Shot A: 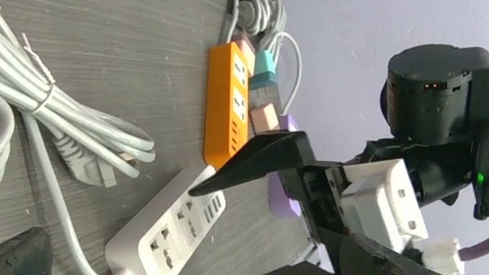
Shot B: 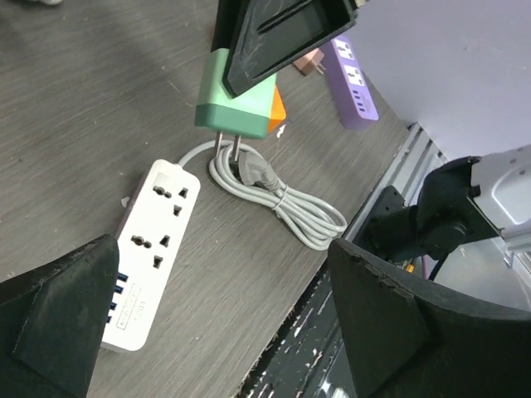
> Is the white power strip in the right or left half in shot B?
left
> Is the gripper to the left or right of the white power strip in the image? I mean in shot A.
right
